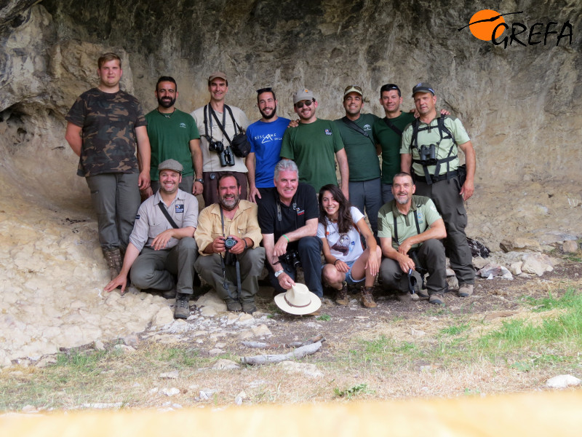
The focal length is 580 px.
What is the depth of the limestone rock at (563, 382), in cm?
288.7
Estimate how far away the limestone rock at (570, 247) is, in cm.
745.7
